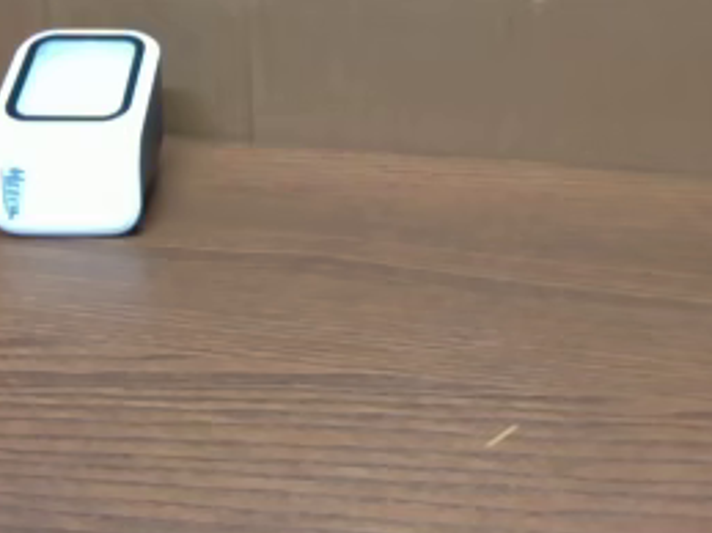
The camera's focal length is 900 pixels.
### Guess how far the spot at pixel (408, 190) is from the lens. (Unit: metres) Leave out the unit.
0.588

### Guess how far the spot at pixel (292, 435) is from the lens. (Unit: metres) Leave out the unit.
0.383

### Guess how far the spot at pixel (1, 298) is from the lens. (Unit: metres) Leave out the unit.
0.473

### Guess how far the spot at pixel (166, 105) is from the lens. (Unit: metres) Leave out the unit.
0.660

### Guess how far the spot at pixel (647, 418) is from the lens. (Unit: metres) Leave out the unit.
0.394

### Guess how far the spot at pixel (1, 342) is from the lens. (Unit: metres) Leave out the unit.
0.438

